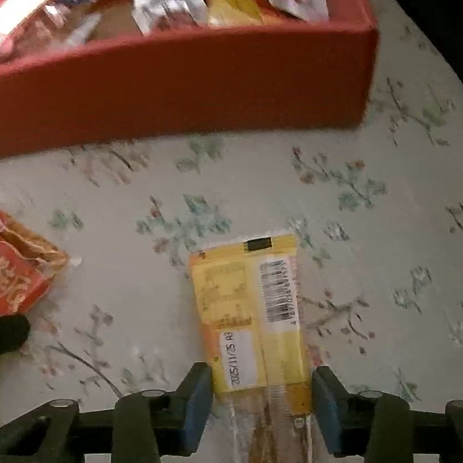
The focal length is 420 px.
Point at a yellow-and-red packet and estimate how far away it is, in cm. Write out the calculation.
Position in the image: (245, 283)
Edge pixels: (241, 242), (256, 388)
Size in pixels = √((256 - 241)² + (388 - 242)²) = 147 px
True size ≈ 5.3 cm
Distance from the camera = focal length × true size / size in pixels = 420 × 5.3 / 147 = 15.1 cm
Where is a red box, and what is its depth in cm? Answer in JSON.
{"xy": [282, 75], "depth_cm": 18.0}
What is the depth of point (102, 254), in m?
0.197
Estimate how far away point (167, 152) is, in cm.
21.6
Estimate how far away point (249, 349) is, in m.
0.145
